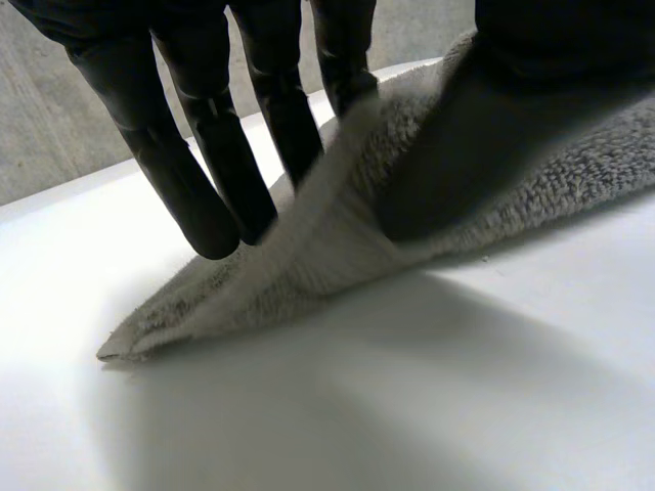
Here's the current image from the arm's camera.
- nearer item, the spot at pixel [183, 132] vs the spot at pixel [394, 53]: spot at pixel [183, 132]
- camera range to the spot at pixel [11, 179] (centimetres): 48.5
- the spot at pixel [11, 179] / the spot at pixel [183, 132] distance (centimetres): 22.6
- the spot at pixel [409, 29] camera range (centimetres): 89.6
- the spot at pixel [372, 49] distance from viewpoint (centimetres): 83.5
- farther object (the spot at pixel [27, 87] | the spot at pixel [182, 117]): spot at pixel [182, 117]
